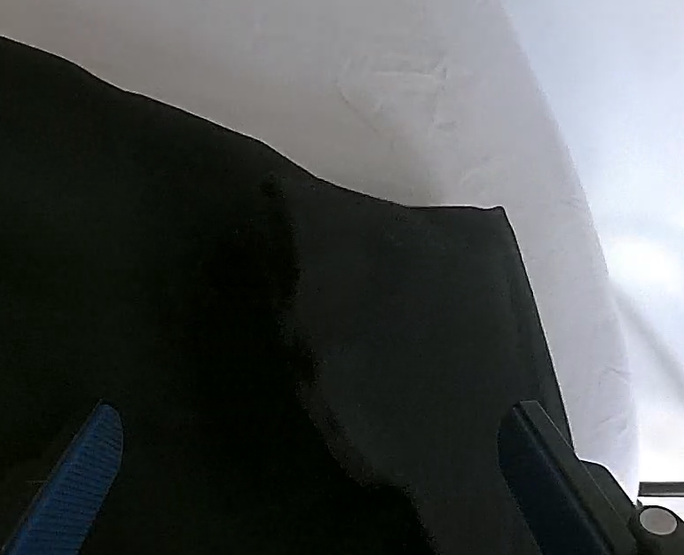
**Does point (216, 223) or point (635, 229) sit farther from the camera?**
Point (635, 229)

**Does point (108, 239) or point (615, 543) sit farther from the camera?**
Point (108, 239)

**Does point (645, 225) or point (97, 293) sit farther from the camera?**
Point (645, 225)

**Measure the straight-line distance from point (216, 223) to point (615, 543). (Unit: millimeters)**
141 millimeters

**point (658, 540) further than 39 millimeters from cam
Write 1 for yes and 0 for no.**
1

